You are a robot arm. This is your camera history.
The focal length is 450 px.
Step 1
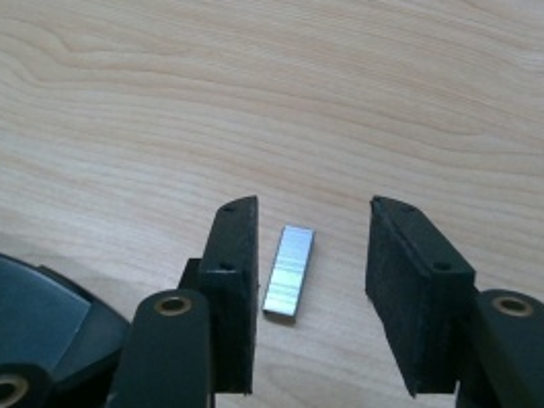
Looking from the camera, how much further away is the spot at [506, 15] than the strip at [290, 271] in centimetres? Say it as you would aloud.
Seven centimetres.
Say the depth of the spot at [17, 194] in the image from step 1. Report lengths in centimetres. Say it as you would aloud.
Twenty-one centimetres.
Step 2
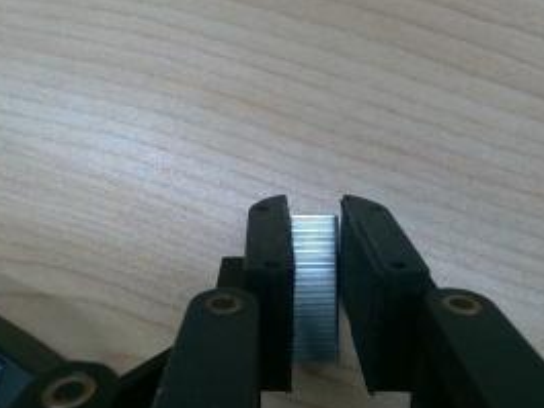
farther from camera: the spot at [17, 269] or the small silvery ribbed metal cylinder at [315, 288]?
The spot at [17, 269].
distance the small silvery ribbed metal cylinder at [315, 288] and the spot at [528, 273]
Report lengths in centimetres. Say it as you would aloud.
Six centimetres.
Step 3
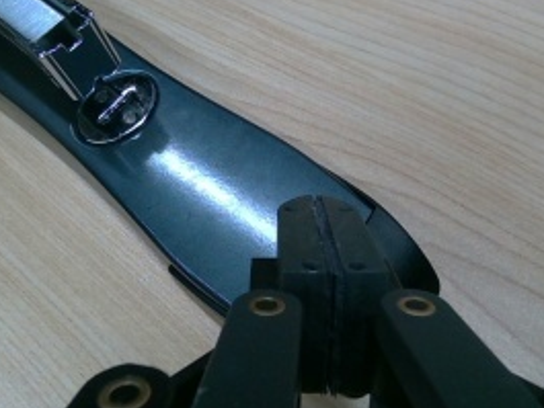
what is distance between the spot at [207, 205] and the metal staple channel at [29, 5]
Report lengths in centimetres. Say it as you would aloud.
Eight centimetres.
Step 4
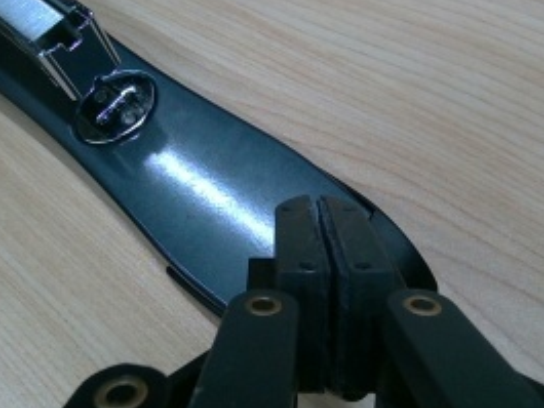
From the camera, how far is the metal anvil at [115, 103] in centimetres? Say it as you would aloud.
Fourteen centimetres.
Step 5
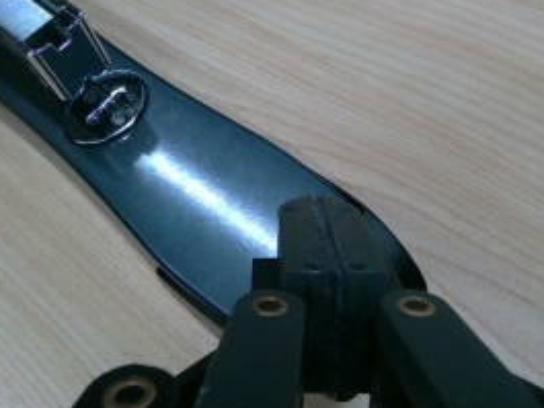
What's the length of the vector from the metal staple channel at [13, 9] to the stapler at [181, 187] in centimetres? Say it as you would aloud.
Seven centimetres.
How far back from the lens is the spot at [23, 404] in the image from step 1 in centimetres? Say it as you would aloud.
Five centimetres.
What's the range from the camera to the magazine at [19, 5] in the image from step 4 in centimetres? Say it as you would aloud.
Thirteen centimetres.
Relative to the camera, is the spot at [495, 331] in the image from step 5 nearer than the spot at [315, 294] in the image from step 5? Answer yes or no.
No.
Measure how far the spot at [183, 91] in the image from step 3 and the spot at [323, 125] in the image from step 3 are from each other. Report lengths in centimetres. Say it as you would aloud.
Five centimetres.
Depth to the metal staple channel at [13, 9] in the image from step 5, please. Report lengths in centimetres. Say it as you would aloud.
Twelve centimetres.
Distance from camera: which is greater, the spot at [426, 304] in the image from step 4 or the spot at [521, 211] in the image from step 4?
The spot at [521, 211] in the image from step 4.
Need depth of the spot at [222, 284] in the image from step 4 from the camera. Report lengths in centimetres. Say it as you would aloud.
Ten centimetres.
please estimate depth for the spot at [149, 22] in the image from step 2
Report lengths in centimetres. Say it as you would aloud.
Thirteen centimetres.
